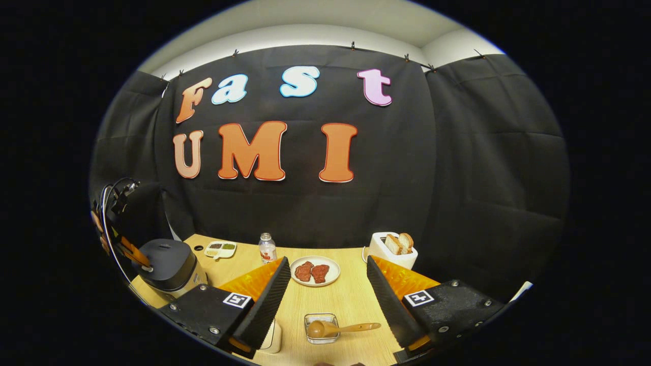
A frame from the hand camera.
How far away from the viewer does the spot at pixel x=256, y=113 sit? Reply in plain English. It's about 0.637 m away.
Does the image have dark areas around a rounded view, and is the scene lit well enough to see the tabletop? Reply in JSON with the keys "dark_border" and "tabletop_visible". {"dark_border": true, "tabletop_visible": true}
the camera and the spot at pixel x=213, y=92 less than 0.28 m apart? no
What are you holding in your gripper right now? Nothing, the gripper is open
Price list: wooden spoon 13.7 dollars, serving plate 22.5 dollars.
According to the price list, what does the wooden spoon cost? The wooden spoon costs 13.7 dollars.
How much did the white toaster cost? I can't tell what the toaster cost from the photo.
